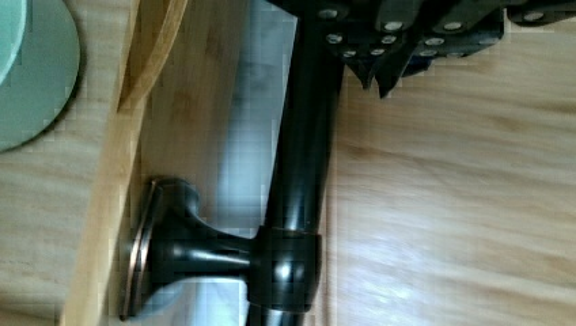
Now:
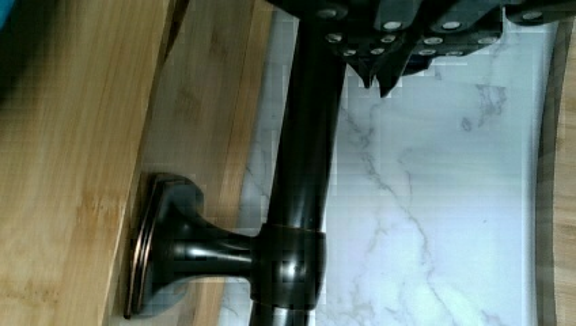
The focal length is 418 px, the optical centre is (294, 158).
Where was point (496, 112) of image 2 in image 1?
[263, 87]
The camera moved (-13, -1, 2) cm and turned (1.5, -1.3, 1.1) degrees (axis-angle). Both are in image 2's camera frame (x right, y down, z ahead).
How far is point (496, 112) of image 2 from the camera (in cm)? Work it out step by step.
Same point in image 1: (263, 87)
Lens distortion: small
Corrected for the turn = (263, 87) rotated by (-1.5, 1.3, -1.1) degrees = (271, 99)
Disparity in x = 271 − 496 = -225 px
Pixels from centre = 271 − 294 = -23 px
Depth = (focal length × move right − pixels from centre × move ahead) / disparity = (418 × (-13) − (-23) × 2) / (-225) = (-5434 − (-46)) / (-225) = -5388 / (-225) = 23.9 cm
